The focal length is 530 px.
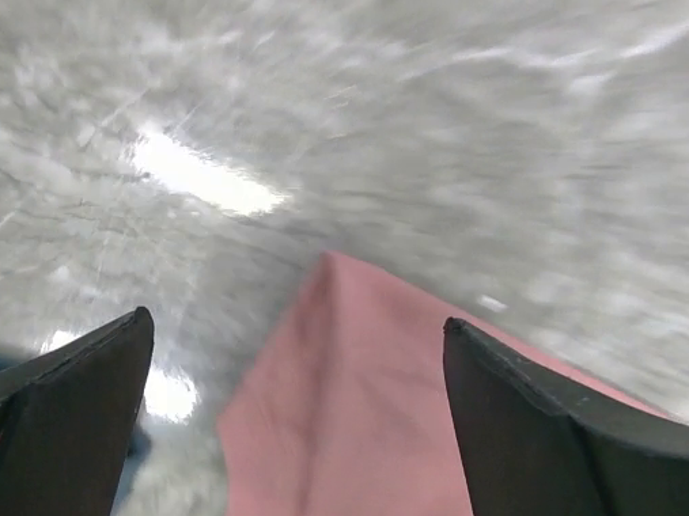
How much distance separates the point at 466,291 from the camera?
0.267m

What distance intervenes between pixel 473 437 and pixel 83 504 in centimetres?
8.5

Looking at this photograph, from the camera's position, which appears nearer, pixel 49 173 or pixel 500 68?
pixel 49 173

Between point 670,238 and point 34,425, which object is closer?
point 34,425

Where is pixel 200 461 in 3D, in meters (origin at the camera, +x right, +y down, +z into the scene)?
(-0.069, 0.097, 0.250)

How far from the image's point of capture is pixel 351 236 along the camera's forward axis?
0.256m

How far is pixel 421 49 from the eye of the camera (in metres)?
0.256

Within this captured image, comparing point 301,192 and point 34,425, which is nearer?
point 34,425

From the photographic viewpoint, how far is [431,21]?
0.256 m

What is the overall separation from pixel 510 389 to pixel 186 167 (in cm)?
18.8

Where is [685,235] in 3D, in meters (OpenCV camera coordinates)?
(0.178, -0.012, 0.284)

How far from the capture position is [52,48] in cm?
23.0

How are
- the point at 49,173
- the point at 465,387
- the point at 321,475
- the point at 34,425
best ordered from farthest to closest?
1. the point at 321,475
2. the point at 49,173
3. the point at 465,387
4. the point at 34,425

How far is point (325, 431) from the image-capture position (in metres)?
0.255

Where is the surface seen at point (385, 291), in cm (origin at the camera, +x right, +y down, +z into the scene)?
(1.9, 1.6, 26.0)

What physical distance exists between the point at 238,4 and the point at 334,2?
45 mm

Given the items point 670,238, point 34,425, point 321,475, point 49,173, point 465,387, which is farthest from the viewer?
point 670,238

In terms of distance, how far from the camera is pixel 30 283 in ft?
0.766

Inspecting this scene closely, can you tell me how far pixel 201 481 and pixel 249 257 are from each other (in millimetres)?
110

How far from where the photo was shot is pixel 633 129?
0.276m

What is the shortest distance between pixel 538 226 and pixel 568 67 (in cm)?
8.0

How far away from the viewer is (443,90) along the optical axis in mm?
259

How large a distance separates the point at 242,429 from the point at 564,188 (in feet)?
0.652
